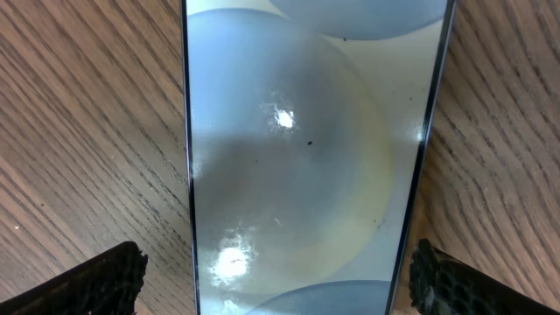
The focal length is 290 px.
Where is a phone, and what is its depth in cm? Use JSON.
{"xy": [311, 71], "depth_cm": 8.4}
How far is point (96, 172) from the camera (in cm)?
11.4
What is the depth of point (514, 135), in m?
0.09
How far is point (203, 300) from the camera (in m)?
0.11
